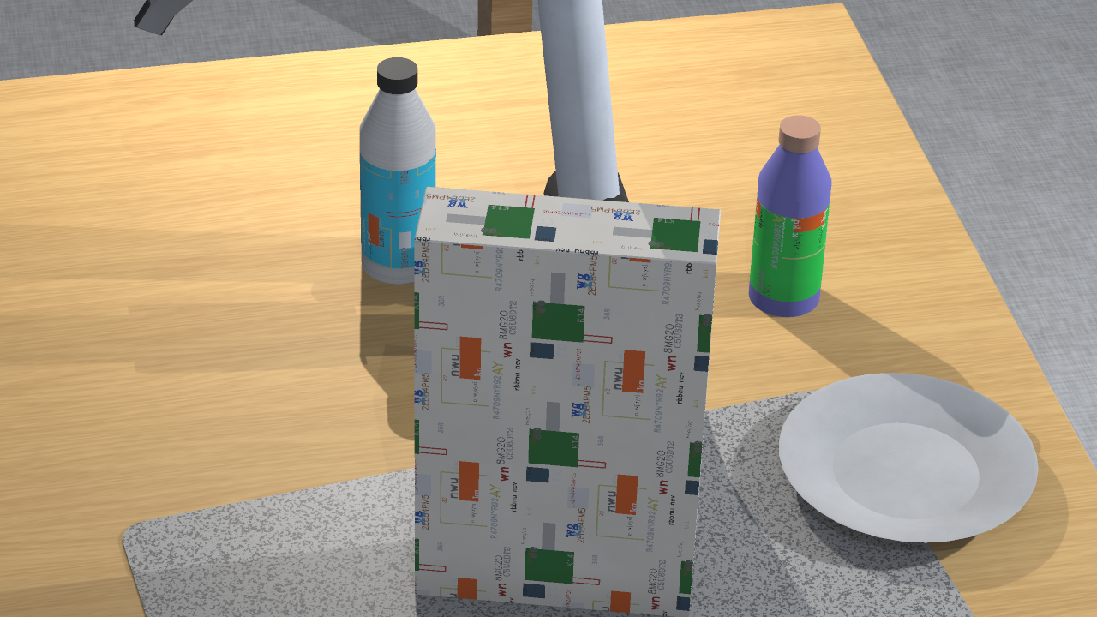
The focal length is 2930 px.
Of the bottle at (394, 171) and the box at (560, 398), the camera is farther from the bottle.
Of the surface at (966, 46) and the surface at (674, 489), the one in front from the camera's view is the surface at (674, 489).
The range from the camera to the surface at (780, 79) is 2.48 m.
